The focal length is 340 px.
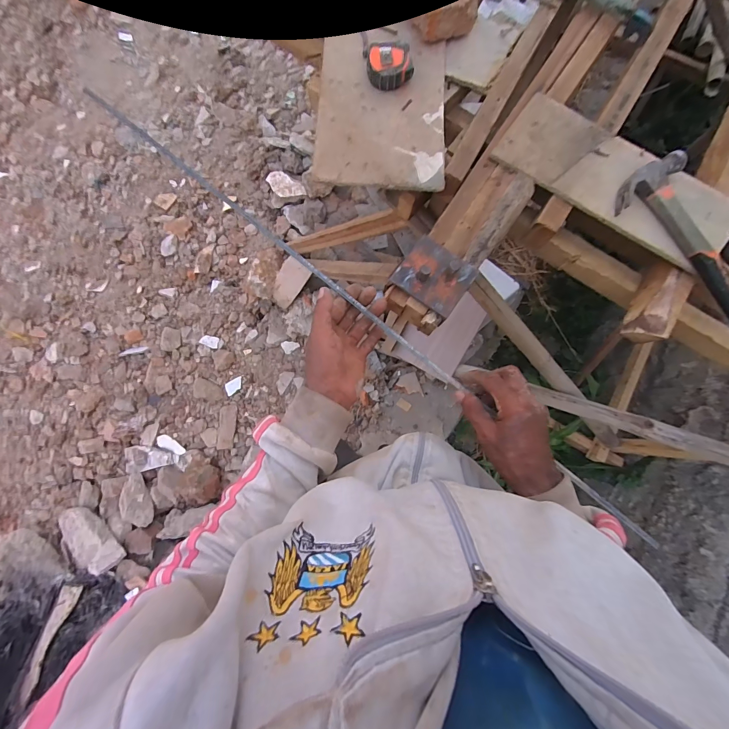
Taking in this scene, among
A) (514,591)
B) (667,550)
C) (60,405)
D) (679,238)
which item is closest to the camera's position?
(514,591)

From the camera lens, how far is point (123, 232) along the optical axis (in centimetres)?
159.5

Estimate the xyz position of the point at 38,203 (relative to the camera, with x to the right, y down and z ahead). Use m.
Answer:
(-1.594, -0.788, 1.644)

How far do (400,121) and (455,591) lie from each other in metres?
0.622

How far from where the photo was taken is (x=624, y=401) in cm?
136.6

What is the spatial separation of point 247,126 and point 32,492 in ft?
6.227

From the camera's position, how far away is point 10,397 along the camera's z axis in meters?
1.437

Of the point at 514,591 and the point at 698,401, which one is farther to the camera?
the point at 698,401

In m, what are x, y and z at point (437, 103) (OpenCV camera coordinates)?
(0.118, -0.426, 0.550)

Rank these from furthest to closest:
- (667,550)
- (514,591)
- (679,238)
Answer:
(667,550) > (679,238) > (514,591)

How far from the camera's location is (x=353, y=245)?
4.939 feet

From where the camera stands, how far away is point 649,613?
0.200 meters

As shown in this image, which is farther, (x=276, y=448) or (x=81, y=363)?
(x=81, y=363)

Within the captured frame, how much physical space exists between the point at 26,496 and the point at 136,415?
1.704 feet

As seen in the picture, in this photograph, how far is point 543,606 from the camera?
0.171 meters

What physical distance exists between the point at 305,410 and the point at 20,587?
64.14 inches

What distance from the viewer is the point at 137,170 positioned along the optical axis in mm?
1657

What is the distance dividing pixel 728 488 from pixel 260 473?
1.475m

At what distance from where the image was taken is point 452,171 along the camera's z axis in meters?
0.532

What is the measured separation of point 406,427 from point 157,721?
4.469 ft

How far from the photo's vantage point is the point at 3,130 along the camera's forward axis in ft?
5.594

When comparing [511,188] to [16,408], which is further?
[16,408]

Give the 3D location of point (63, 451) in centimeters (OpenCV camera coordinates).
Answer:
(-121.4, 35.1, 135.9)
